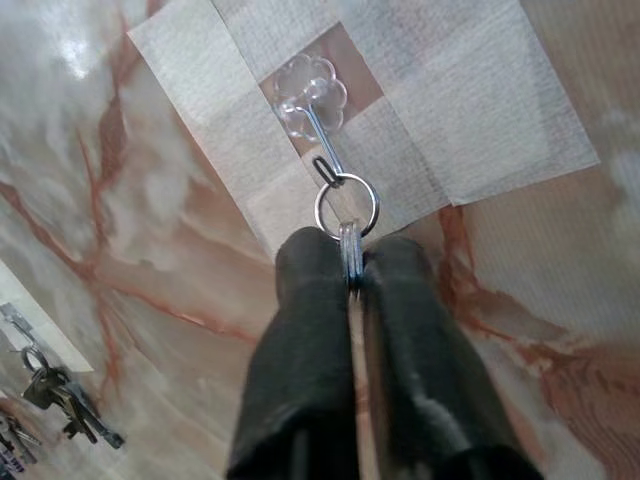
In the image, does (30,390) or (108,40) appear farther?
(30,390)

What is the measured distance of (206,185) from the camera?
146 millimetres

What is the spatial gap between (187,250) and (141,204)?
2.7 cm

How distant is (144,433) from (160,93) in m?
0.246

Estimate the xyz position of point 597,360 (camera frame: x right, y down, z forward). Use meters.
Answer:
(0.077, 0.034, 0.111)

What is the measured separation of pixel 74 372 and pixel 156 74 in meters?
0.248

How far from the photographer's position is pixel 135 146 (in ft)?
0.505

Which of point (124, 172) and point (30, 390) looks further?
point (30, 390)

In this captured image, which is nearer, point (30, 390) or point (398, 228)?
point (398, 228)

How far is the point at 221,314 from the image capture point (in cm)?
17.8

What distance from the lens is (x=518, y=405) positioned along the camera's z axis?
5.12 inches

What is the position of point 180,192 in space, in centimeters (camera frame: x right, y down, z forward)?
(-5.4, -1.8, 15.4)

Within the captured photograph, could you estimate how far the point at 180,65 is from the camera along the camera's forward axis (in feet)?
0.419

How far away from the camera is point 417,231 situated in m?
0.117

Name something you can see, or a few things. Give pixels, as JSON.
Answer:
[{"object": "key ring", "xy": [347, 207]}, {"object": "clear hook", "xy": [318, 105]}]

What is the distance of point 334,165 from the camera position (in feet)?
0.391

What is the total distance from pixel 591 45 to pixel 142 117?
136 millimetres

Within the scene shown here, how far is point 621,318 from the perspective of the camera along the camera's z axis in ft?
0.339
